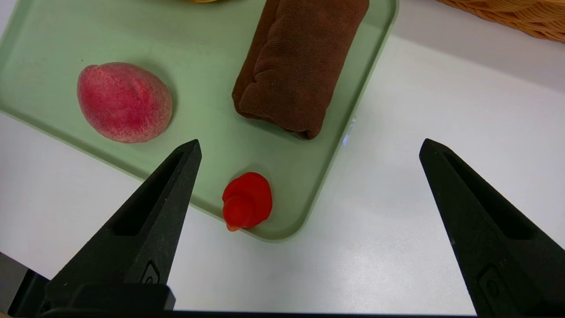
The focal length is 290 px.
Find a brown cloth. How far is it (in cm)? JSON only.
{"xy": [306, 28], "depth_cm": 21.7}
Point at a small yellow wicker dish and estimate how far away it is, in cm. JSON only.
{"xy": [532, 16], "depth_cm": 22.9}
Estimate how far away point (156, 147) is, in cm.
29.2
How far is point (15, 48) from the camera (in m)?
0.32
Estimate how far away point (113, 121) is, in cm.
23.3
